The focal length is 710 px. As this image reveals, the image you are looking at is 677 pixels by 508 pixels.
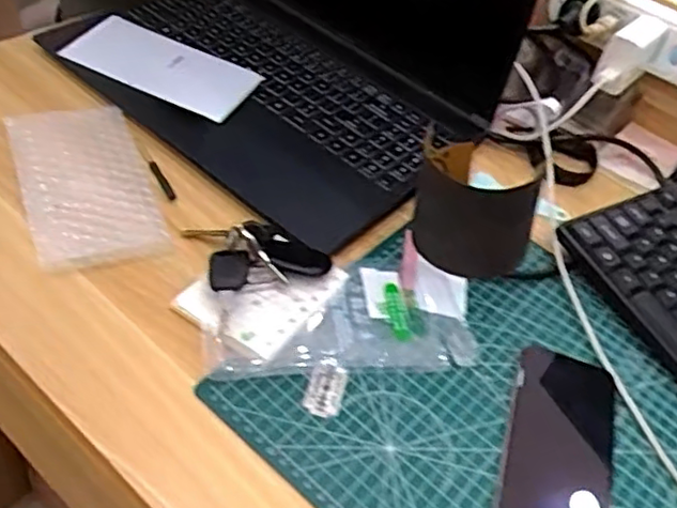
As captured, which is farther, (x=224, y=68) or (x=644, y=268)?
(x=224, y=68)

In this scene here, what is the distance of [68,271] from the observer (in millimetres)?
484

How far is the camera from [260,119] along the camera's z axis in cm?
60.7

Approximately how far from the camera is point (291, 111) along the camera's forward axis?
61.5cm

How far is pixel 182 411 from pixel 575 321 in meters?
0.296

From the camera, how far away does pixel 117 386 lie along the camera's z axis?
1.418 feet

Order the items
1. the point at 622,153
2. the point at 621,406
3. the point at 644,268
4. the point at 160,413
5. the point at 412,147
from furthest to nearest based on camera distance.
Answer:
the point at 622,153 > the point at 412,147 > the point at 644,268 > the point at 621,406 > the point at 160,413

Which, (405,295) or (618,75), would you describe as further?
(618,75)

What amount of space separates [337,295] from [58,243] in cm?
19.8

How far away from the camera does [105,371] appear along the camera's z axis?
1.434 feet

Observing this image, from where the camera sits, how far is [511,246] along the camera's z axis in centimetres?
54.1

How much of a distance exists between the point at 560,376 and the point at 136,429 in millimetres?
1042

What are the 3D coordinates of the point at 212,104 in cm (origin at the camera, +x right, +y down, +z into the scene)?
(-10.6, -12.6, 59.3)

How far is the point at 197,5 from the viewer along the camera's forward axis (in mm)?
707

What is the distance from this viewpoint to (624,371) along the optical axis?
1.653ft

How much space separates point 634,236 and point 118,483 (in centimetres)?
42.2

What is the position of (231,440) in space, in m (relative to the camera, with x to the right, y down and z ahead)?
(-0.064, 0.112, 0.424)

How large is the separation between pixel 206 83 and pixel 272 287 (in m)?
0.217

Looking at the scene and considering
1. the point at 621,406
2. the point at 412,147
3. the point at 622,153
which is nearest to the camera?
the point at 621,406

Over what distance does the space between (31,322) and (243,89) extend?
10.62 inches

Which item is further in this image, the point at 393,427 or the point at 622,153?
the point at 622,153

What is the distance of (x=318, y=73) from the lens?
65.3 centimetres

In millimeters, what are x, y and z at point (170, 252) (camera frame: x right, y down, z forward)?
(-120, -1, 505)
